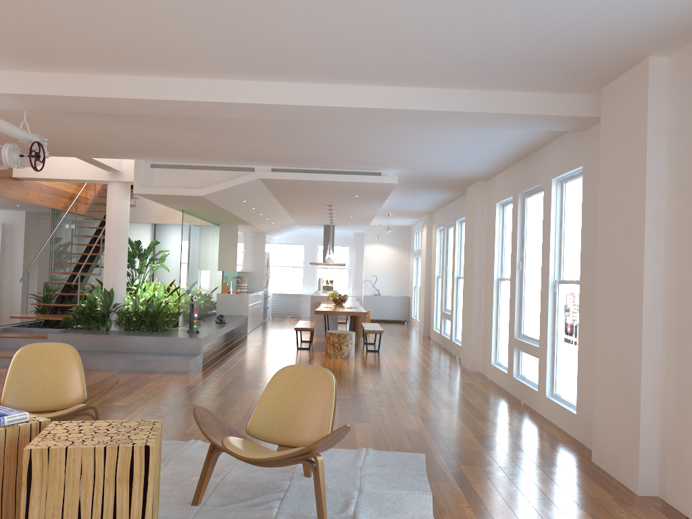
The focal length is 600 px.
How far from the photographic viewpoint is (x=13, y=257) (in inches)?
473

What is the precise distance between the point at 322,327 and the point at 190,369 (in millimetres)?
5364

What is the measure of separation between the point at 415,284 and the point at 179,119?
37.4 ft

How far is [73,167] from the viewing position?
8.85m

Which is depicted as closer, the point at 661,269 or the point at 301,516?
the point at 301,516

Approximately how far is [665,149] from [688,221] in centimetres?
55

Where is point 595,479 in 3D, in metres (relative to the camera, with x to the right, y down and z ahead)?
(1.69, 1.49, 4.07)

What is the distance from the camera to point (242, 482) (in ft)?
12.2

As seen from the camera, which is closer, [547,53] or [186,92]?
[547,53]

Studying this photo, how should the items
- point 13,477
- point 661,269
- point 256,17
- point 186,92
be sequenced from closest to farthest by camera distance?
point 13,477 < point 256,17 < point 661,269 < point 186,92

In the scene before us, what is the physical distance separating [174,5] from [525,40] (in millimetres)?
2080

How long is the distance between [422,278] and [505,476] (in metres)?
9.74

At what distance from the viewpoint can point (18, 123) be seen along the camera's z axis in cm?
594

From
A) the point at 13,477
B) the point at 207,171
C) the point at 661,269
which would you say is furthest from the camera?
the point at 207,171

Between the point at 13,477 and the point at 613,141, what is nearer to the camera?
the point at 13,477

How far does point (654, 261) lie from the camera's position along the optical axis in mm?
3817

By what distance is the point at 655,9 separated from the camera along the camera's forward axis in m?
3.19

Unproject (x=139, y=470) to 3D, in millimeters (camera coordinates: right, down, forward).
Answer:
(-941, 959, 2730)

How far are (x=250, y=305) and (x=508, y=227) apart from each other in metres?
6.68

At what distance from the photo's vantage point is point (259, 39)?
12.5 feet

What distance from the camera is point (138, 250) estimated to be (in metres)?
12.2

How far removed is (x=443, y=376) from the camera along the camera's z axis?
8057 millimetres

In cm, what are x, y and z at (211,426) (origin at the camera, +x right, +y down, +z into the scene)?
(-77, 95, 340)
